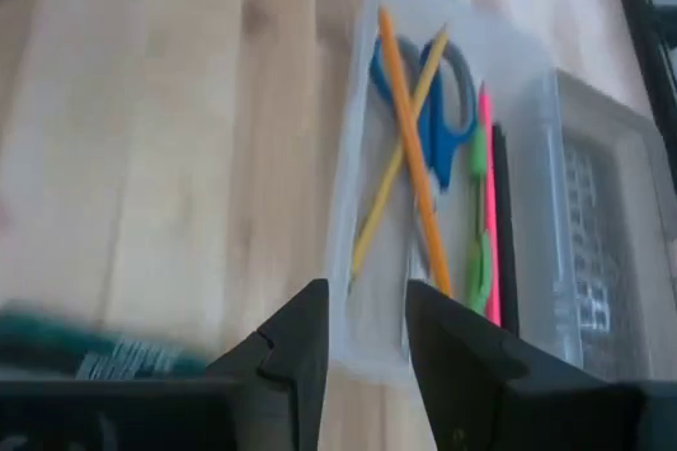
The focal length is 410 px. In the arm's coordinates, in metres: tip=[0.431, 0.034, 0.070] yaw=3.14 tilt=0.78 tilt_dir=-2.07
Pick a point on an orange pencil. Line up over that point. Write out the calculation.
Orange pencil: at (410, 141)
Where the gripper would land: (273, 320)
Error right in the picture ≈ 0.064 m
Error up in the picture ≈ 0.092 m
Picture right, in the arm's axes = (cos(yaw), sin(yaw)) = (cos(3.14), sin(3.14)) = (-1.000, 0.002)
Picture up, in the arm's axes = (-sin(yaw), cos(yaw)) = (-0.002, -1.000)
Move = error right · picture right + error up · picture up = 0.064 · (-1.000, 0.002) + 0.092 · (-0.002, -1.000) = (-0.064, -0.092) m
New position = tip + move = (0.431, 0.034) + (-0.064, -0.092) = (0.367, -0.058) m
Distance to move = √((-0.064)² + (-0.092)²) = 0.112 m
Lined up before moving (within 0.02 m)? 0.112 ≥ 0.02, so no
